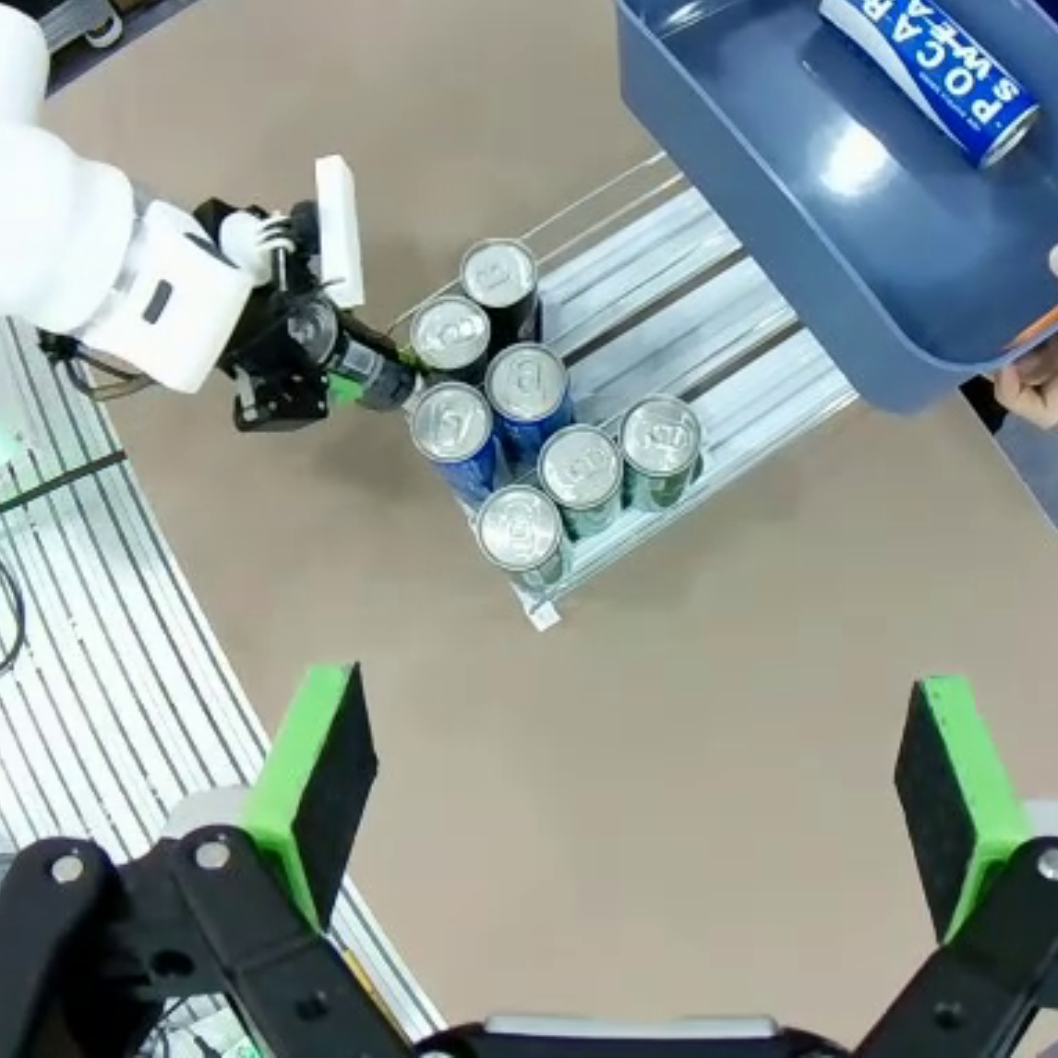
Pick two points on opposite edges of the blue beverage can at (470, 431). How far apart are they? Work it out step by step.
Actual size ≈ 4.6 cm
Edges: (434, 463), (491, 415)
Size in the image = √((491 − 434)² + (463 − 415)²) = 75 px
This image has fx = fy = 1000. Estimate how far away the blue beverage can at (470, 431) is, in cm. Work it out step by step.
Distance from the camera = focal length × actual size / size in the image = 1000 × 4.6 / 75 = 61.3 cm
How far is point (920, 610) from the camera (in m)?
0.717
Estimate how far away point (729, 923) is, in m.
0.660
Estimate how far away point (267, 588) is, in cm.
73.0
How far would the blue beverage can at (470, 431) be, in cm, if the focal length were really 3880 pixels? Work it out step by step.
Distance from the camera = focal length × actual size / size in the image = 3880 × 4.6 / 75 = 238.0 cm
